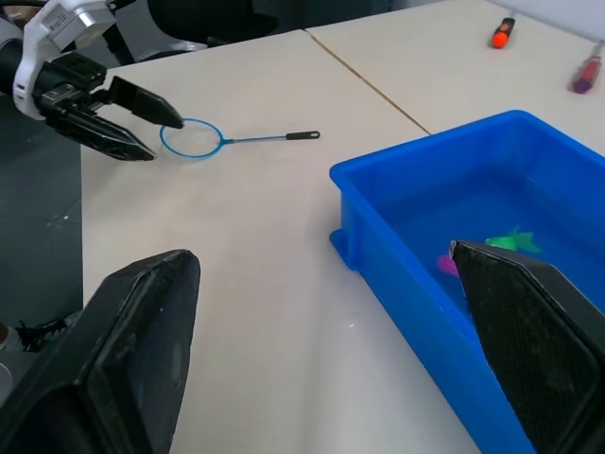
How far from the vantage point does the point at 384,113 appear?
18.18 inches

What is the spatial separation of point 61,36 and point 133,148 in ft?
0.324

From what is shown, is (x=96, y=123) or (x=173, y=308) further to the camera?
(x=96, y=123)

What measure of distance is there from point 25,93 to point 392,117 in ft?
1.215

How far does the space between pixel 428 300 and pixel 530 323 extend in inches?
5.56

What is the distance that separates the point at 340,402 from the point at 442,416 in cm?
6.3

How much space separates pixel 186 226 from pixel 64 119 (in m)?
0.132

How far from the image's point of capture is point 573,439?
5.9cm

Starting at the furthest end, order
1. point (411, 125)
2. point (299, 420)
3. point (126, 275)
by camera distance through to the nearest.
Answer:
point (411, 125) → point (299, 420) → point (126, 275)

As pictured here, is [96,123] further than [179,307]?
Yes

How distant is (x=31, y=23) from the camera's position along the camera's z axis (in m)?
0.285

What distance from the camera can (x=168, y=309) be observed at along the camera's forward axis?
7.2 centimetres

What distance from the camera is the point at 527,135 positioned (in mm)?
312

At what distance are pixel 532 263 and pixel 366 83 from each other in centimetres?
48.9

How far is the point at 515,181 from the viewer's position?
334 mm

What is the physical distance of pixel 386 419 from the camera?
9.03 inches

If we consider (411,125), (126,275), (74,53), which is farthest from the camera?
(411,125)

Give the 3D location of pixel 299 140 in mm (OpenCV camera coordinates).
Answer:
(-5, -97, 431)

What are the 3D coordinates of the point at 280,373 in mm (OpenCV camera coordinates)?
(-16, 102, 254)

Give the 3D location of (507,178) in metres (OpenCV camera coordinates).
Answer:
(0.188, -0.042, 0.339)

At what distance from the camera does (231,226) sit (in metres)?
0.345

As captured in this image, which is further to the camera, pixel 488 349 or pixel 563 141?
pixel 563 141

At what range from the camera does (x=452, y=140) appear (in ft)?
0.960
